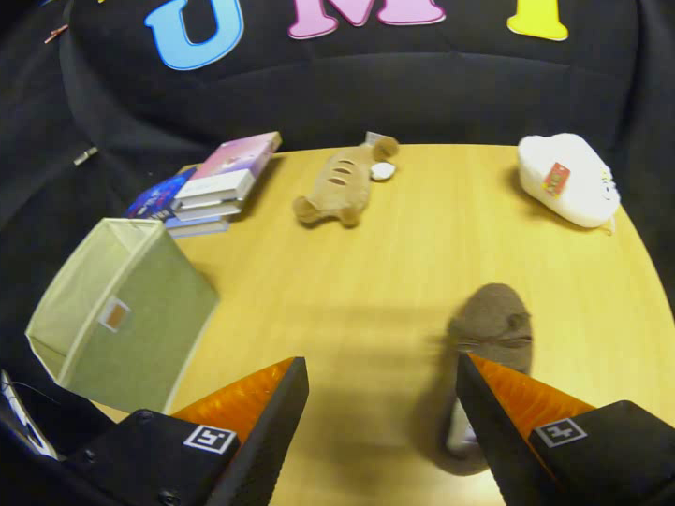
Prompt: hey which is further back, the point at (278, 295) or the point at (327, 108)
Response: the point at (327, 108)

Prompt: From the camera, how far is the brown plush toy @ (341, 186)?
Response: roughly 494 mm

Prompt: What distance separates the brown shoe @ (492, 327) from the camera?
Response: roughly 254 mm

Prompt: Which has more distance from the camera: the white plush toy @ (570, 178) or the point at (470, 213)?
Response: the point at (470, 213)

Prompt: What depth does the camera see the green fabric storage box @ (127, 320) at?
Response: roughly 297 mm

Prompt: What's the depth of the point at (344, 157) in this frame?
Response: roughly 554 mm

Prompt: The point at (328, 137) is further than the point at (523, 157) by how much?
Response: roughly 375 mm

